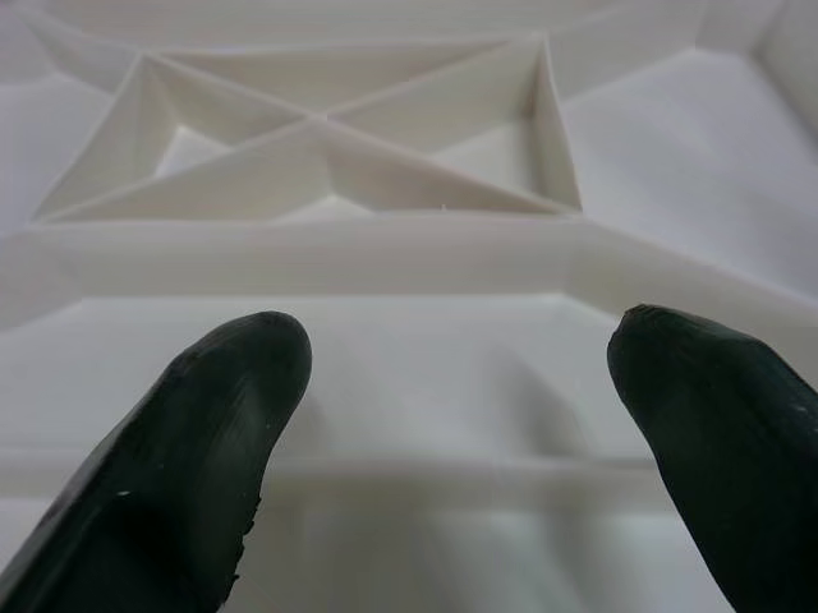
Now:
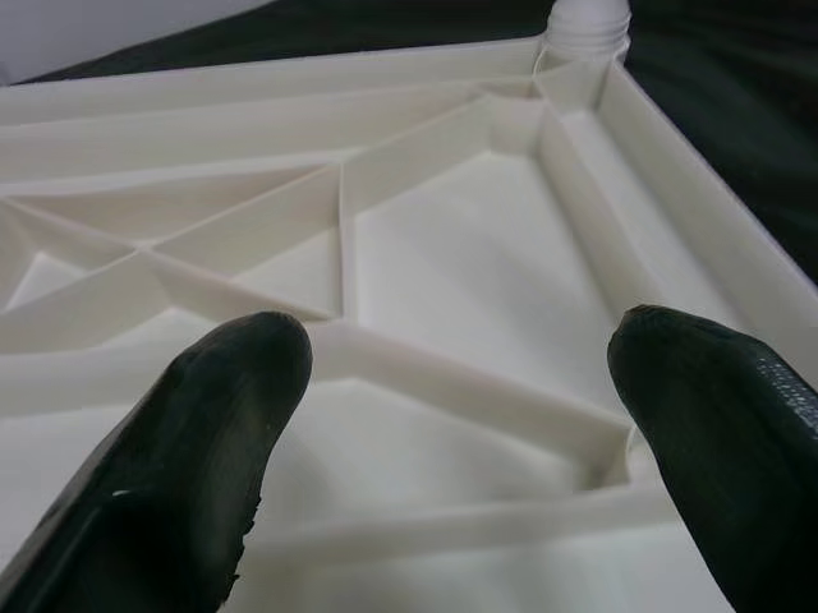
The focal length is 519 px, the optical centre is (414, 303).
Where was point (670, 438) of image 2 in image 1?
on the gripper
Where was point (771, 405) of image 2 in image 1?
on the gripper
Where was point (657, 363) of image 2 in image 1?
on the gripper
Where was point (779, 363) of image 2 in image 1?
on the gripper
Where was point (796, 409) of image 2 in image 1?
on the gripper
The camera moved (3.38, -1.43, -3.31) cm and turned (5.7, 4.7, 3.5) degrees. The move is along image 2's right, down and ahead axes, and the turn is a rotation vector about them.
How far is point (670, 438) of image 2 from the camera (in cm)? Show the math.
In image 1: it moves with the camera, so can't triangulate
Depth by eye ~ 8.1 cm
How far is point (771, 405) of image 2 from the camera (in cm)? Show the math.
In image 1: it moves with the camera, so can't triangulate
Depth by eye ~ 6.2 cm
